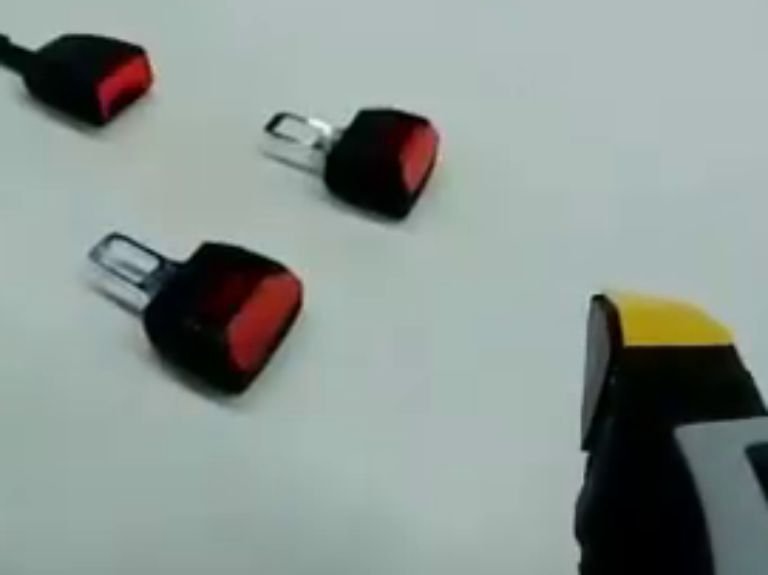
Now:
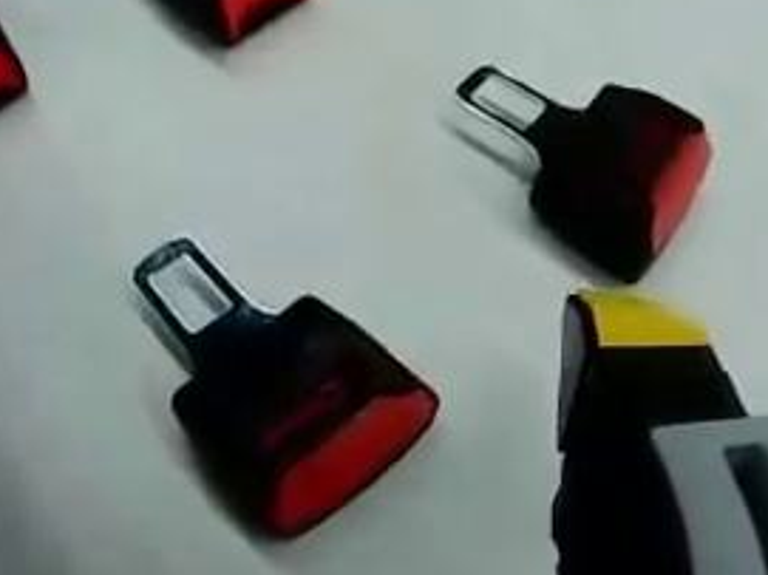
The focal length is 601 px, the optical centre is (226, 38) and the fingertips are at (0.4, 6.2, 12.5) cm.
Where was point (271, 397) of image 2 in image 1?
[203, 292]
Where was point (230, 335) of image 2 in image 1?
[166, 273]
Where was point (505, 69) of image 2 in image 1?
[294, 112]
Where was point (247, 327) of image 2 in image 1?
[172, 272]
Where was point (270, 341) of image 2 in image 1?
[189, 271]
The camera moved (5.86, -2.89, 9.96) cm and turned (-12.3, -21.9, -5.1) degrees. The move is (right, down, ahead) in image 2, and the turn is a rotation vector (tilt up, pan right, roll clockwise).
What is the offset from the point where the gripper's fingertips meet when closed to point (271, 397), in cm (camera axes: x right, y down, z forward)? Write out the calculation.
In image 1: (203, 292)
Lens distortion: too large to triangulate
Depth ≈ 12.0 cm
Right of the camera ≈ 1.0 cm
Down from the camera ≈ 8.3 cm
From the fingertips = (right, down, depth) - fingertips = (1.0, 8.3, 12.0) - (0.4, 6.2, 12.5) = (0.6, 2.1, -0.5) cm
Between the fingers? no
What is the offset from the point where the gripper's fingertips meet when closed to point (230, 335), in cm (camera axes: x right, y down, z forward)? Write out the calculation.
In image 1: (166, 273)
Lens distortion: significant, but it mostly cancels in the depth
With the camera's turn undone = (166, 273) rotated by (12.3, 21.9, 5.1) degrees = (383, 141)
Parallax in y = 141 - 335 = -194 px
Pixels from centre = 141 - 38 = 103 px
Depth = (focal length * move down - pixels from centre * move ahead) / parallax = (601 * (-2.89) - 103 * 9.96) / (-194) = (-1736.89 - 1025.88) / (-194) = -2762.77 / (-194) = 14.2 cm
Right of the camera ≈ 0.1 cm
Down from the camera ≈ 7.7 cm
From the fingertips = (right, down, depth) - fingertips = (0.1, 7.7, 14.2) - (0.4, 6.2, 12.5) = (-0.3, 1.5, 1.7) cm
Between the fingers? no
